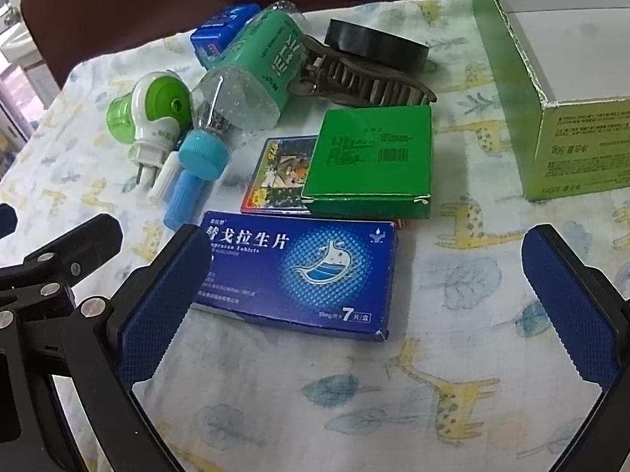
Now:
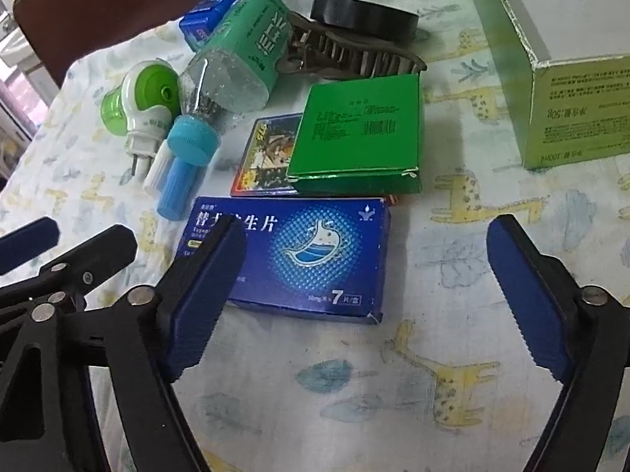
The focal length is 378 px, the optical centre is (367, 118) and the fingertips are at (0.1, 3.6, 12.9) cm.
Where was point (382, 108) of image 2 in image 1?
[396, 137]
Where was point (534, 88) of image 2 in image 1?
[542, 125]
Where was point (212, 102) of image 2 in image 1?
[223, 119]
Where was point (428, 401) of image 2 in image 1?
[431, 415]
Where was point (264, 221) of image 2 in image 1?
[276, 239]
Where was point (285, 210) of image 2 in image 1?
[297, 229]
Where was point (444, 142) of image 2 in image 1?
[450, 171]
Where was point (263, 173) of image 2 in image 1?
[274, 191]
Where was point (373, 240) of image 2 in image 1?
[383, 262]
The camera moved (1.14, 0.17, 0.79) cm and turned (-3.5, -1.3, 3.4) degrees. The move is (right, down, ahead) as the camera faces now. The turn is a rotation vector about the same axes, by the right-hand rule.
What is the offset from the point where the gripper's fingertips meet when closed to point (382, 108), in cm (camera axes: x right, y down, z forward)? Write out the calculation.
In image 1: (396, 137)
Lens distortion: small
Corrected for the turn = (396, 137) rotated by (3.5, 1.3, -3.4) degrees = (405, 112)
Shift in x = 405 - 382 = 23 px
Pixels from centre = 405 - 367 = 38 px
Depth = (focal length * move right - pixels from centre * move ahead) / shift = (378 * 1.14 - 38 * 0.79) / 23 = (430.92 - 30.02) / 23 = 400.9 / 23 = 17.4 cm
Right of the camera = (x - centre x) * depth / focal length = (382 - 367) * 17.4 / 378 = 0.7 cm
Down from the camera = (y - centre y) * depth / focal length = (108 - 118) * 17.4 / 378 = -0.5 cm
From the fingertips = (right, down, depth) - fingertips = (0.7, -0.5, 17.4) - (0.1, 3.6, 12.9) = (0.6, -4.1, 4.5) cm
Between the fingers? no
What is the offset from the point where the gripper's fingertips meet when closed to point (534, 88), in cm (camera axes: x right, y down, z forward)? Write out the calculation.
In image 1: (542, 125)
Lens distortion: too large to triangulate
Depth ≈ 13.5 cm
Right of the camera ≈ 6.5 cm
Down from the camera ≈ -1.2 cm
From the fingertips = (right, down, depth) - fingertips = (6.5, -1.2, 13.5) - (0.1, 3.6, 12.9) = (6.4, -4.8, 0.6) cm
Between the fingers? no
